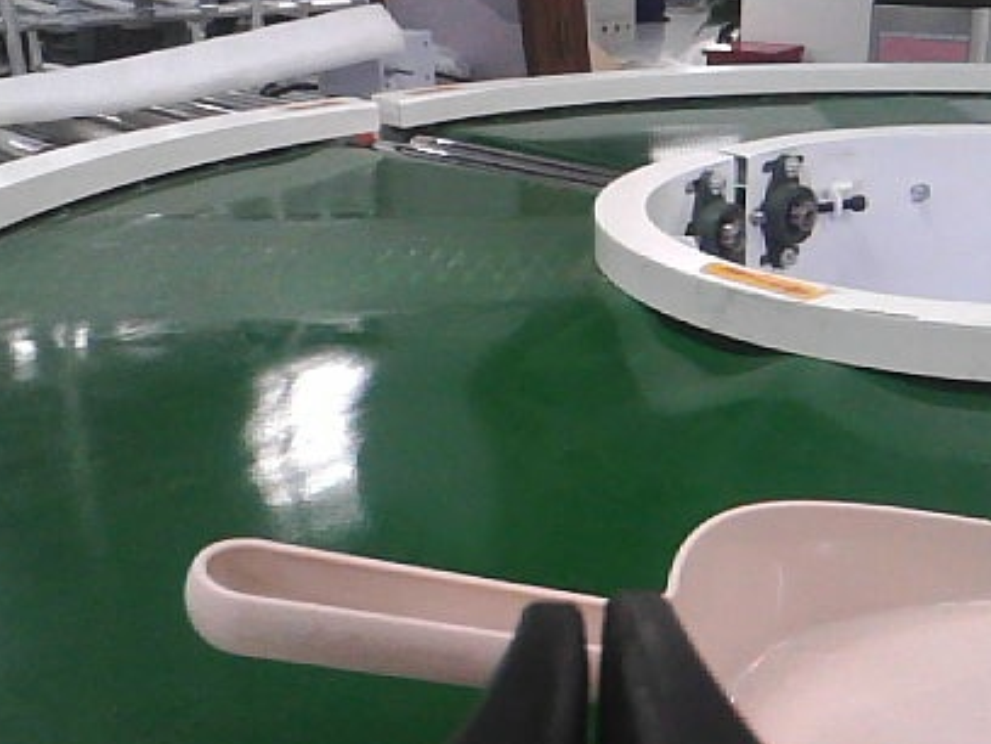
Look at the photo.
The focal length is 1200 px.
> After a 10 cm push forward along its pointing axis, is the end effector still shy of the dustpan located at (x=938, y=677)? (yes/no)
yes
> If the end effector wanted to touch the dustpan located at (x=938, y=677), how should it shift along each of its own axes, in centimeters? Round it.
You'd move 12 cm right, 17 cm down and 23 cm forward.
